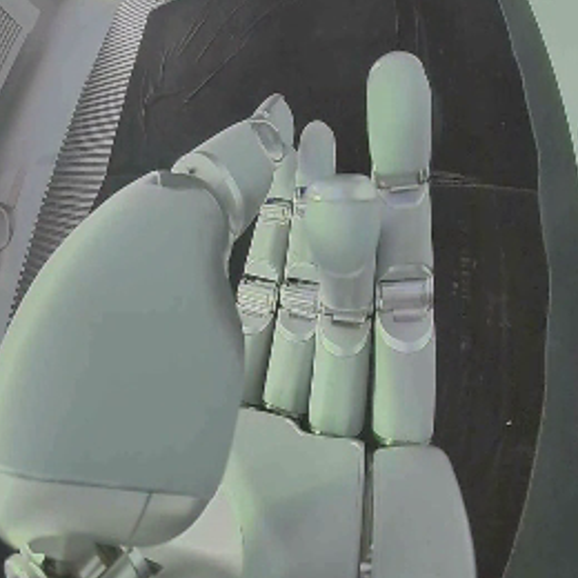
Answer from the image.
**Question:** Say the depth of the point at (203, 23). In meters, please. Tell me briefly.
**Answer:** About 0.902 meters.

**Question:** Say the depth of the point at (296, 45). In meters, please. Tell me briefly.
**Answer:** About 0.798 meters.

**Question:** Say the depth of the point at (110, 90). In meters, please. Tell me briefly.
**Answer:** About 0.956 meters.

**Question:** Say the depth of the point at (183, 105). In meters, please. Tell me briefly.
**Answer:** About 0.845 meters.

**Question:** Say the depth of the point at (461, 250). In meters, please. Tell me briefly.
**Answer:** About 0.658 meters.

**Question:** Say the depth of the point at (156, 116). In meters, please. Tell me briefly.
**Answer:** About 0.865 meters.

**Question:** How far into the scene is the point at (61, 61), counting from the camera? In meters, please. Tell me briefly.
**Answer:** That's 1.097 meters.

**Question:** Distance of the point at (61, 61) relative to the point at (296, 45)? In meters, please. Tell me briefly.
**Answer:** Estimated: 1.339 meters.

